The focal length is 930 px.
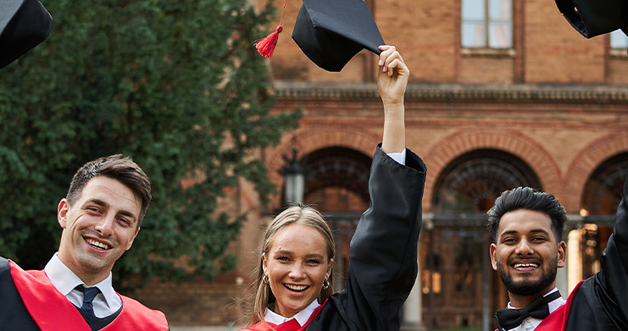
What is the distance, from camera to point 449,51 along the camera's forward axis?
19913mm

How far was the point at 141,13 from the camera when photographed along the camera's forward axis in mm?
8743

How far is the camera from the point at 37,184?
26.0 feet

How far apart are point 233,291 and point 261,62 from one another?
3.49 metres

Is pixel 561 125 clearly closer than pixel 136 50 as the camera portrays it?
No

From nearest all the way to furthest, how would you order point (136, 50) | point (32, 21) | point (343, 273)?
point (32, 21) < point (136, 50) < point (343, 273)

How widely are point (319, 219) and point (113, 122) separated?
5407mm

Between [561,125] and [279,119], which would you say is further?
[561,125]

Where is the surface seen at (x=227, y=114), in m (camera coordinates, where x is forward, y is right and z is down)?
(9.70, -0.91, -0.53)

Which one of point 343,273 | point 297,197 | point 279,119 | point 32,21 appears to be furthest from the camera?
point 343,273

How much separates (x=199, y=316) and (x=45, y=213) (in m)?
3.73

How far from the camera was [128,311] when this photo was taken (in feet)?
9.69

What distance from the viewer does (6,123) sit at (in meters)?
7.60

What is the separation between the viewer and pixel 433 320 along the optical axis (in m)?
17.6

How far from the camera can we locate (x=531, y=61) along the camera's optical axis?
19969 mm

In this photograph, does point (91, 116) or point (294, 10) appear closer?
point (91, 116)

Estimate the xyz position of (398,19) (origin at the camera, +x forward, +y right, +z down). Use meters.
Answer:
(19.87, 1.79, -3.09)

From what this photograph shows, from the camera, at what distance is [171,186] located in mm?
8658

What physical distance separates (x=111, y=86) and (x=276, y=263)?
593 cm

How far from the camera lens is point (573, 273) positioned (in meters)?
19.3

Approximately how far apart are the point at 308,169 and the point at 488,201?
4.71 m

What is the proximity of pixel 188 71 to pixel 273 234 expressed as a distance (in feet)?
18.2

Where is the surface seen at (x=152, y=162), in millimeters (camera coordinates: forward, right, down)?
(8102, -1422, -30)
